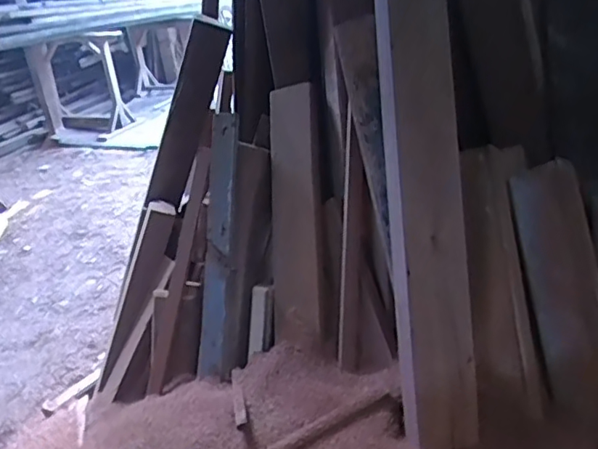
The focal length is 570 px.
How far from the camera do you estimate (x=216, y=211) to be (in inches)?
51.73

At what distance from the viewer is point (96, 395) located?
1.666 meters

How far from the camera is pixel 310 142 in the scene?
1.231m

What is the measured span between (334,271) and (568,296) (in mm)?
471

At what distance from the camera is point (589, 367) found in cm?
109.4

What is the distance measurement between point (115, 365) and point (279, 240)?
0.672m

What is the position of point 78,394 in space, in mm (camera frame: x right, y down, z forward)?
(-698, 539, 1802)

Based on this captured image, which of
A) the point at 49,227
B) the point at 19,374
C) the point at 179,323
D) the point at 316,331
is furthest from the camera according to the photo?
the point at 49,227

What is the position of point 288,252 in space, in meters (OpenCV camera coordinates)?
(-0.024, 0.064, 1.293)

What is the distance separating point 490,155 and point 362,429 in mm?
593

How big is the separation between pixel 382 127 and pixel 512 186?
0.259 meters

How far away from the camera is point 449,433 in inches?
42.17

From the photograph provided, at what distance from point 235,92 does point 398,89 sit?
1.937 feet

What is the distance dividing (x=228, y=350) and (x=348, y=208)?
43.2 cm

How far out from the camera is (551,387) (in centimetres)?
111.5

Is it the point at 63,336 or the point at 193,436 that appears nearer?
the point at 193,436

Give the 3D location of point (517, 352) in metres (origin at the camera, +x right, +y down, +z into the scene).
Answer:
(0.428, 0.249, 1.113)

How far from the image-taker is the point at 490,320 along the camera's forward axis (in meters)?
1.110

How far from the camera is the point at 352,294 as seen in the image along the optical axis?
124.9 centimetres

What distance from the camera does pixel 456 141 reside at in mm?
992

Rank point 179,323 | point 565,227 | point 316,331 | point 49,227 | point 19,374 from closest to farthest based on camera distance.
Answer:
point 565,227, point 316,331, point 179,323, point 19,374, point 49,227

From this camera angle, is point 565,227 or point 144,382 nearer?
point 565,227
